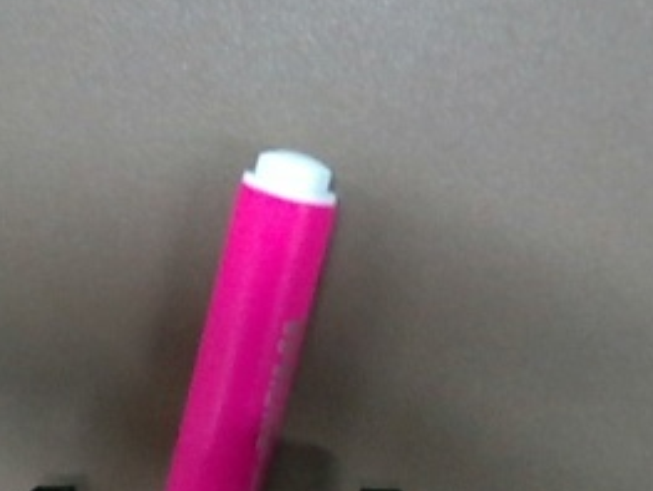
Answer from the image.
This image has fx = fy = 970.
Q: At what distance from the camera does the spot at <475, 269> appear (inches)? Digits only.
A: 6.1
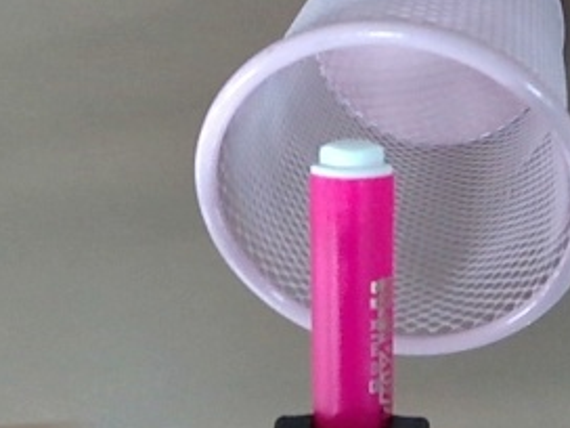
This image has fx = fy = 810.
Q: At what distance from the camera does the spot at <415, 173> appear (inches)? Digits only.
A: 10.1
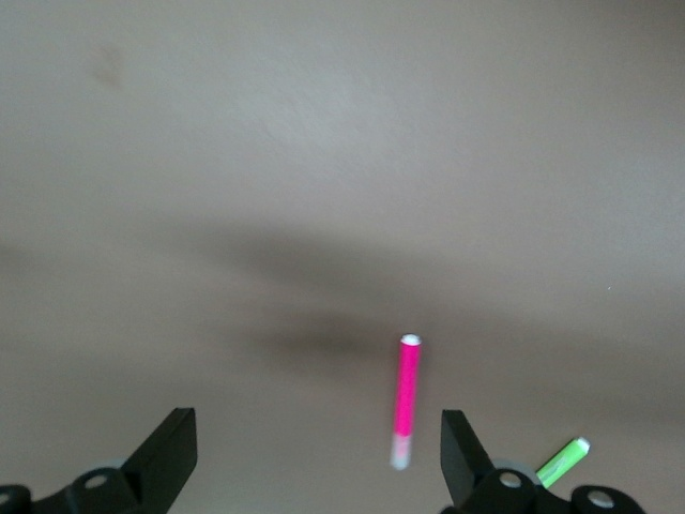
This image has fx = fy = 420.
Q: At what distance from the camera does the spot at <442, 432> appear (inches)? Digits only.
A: 5.7
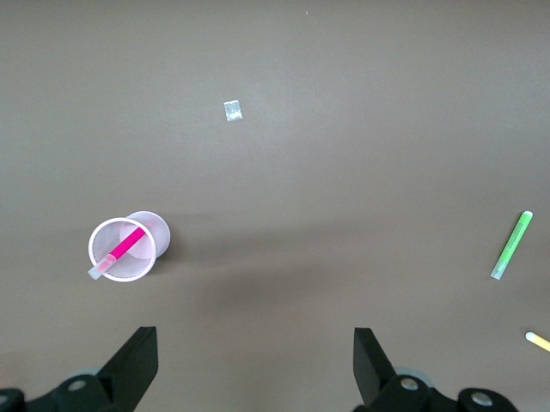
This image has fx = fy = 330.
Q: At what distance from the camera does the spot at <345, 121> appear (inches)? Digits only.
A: 21.3
